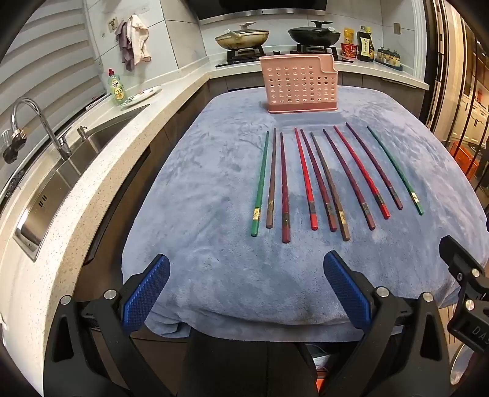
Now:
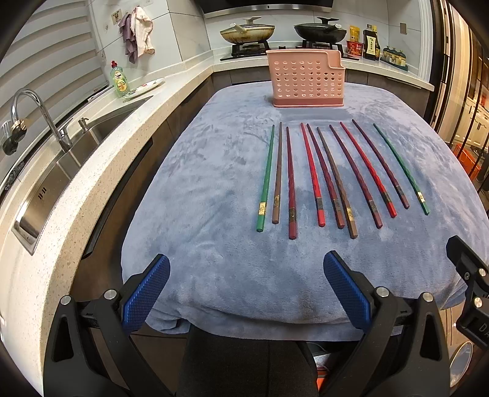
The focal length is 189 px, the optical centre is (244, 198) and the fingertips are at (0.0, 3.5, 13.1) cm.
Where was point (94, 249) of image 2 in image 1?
[95, 255]
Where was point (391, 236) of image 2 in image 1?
[384, 237]
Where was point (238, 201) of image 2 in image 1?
[234, 207]
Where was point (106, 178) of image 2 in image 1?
[106, 186]
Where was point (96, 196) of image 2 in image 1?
[96, 204]
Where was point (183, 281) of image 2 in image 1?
[181, 284]
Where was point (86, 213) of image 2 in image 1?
[87, 221]
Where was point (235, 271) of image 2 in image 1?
[232, 275]
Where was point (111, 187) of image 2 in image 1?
[111, 195]
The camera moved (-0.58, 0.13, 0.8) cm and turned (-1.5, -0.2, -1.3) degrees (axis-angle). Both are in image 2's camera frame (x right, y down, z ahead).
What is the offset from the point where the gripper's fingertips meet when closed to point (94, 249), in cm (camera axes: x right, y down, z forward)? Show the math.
In image 1: (95, 255)
Lens distortion: too large to triangulate
Depth by eye ≈ 22.7 cm
Right of the camera ≈ -24.7 cm
Down from the camera ≈ 8.3 cm
Offset = (right, down, depth) - fingertips = (-24.7, 8.3, 22.7) - (0.0, 3.5, 13.1) = (-24.7, 4.8, 9.6) cm
Between the fingers? no
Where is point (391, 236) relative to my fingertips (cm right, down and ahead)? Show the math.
In image 1: (384, 237)
Lens distortion: too large to triangulate
Depth by eye ≈ 17.4 cm
Right of the camera ≈ 17.7 cm
Down from the camera ≈ 4.6 cm
Offset = (right, down, depth) - fingertips = (17.7, 4.6, 17.4) - (0.0, 3.5, 13.1) = (17.7, 1.1, 4.3) cm
Between the fingers? no
